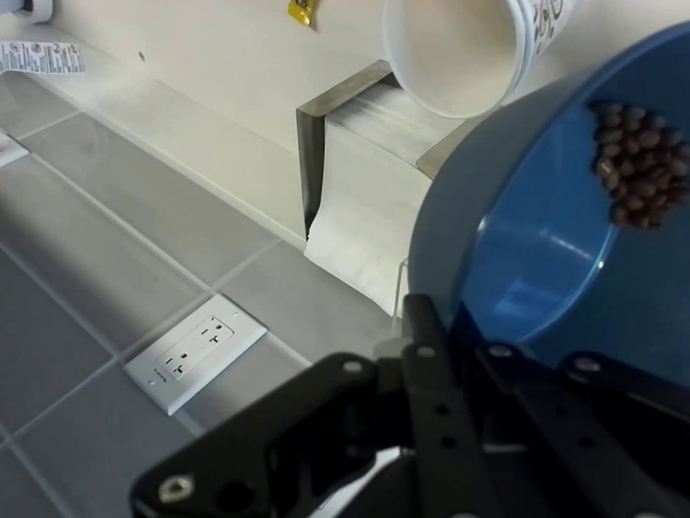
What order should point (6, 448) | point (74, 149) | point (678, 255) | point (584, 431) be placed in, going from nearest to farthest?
point (584, 431) < point (678, 255) < point (6, 448) < point (74, 149)

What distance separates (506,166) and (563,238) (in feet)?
0.376

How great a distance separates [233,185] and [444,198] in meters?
0.556

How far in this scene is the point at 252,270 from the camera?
608 millimetres

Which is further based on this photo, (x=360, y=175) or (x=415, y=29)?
(x=360, y=175)

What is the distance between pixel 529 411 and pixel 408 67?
0.929 feet

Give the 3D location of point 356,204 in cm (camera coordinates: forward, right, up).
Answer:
(51.7, 1.2, 5.3)

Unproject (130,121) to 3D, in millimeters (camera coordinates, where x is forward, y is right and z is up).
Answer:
(791, -322, 206)

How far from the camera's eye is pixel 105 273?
60.2 centimetres

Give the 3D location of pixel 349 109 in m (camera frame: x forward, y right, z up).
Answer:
(0.478, 0.004, 0.135)

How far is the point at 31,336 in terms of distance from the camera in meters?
0.542

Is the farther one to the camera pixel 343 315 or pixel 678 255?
pixel 343 315

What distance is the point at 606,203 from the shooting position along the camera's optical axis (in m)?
0.233

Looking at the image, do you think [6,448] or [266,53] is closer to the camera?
[6,448]

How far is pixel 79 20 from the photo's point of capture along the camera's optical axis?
0.898 metres

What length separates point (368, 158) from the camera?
18.19 inches

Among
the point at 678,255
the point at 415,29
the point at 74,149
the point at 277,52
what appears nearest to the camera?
the point at 678,255

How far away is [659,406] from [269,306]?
19.28 inches

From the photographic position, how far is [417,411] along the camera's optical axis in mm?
97

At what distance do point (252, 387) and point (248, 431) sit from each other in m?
0.425

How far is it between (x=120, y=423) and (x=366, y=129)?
34.4 cm

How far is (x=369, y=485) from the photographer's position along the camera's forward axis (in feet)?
0.291

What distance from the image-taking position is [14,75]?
0.905 meters
